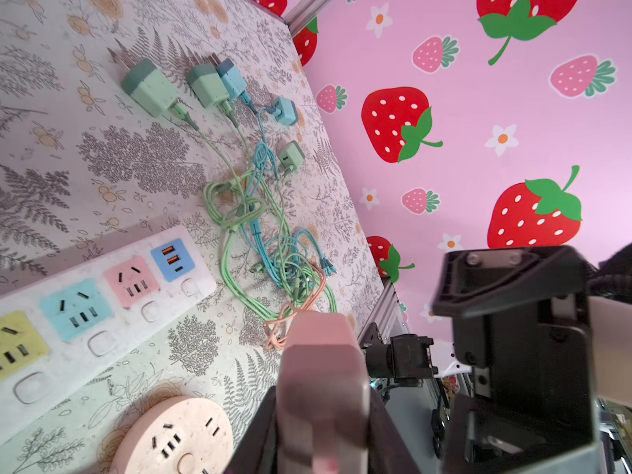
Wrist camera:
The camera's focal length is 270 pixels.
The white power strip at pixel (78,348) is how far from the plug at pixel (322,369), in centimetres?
22.4
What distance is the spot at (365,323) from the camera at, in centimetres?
62.9
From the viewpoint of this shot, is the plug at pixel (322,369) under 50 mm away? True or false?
false
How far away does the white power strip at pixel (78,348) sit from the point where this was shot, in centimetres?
20.1
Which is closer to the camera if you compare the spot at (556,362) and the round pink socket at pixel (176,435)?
spot at (556,362)
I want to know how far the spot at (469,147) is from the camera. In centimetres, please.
63.1
